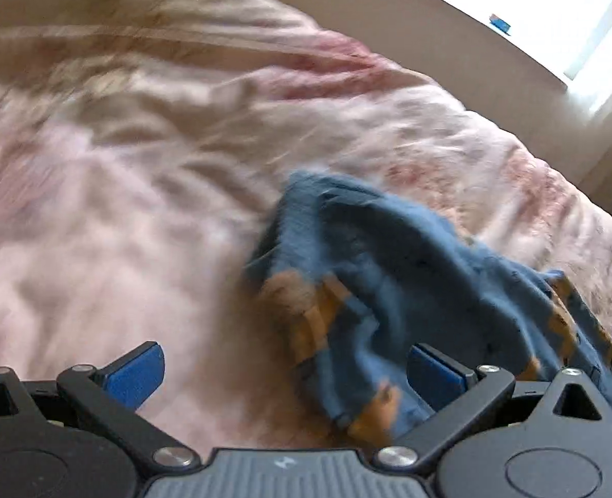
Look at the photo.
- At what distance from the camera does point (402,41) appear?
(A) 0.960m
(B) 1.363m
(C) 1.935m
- B
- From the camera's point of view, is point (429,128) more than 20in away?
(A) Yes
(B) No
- B
